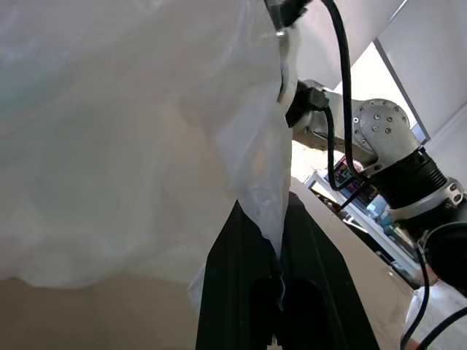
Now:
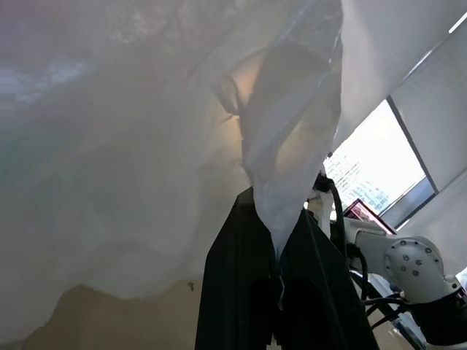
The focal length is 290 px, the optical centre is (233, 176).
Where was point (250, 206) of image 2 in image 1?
on the gripper
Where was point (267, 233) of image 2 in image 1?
on the gripper
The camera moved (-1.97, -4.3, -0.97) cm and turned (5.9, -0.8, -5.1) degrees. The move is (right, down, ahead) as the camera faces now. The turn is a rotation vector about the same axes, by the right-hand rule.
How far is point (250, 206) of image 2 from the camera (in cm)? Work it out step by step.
Match in image 1: it moves with the camera, so can't triangulate
Estimated depth ~ 7.2 cm
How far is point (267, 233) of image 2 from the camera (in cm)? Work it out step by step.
Match in image 1: it moves with the camera, so can't triangulate
Estimated depth ~ 6.7 cm
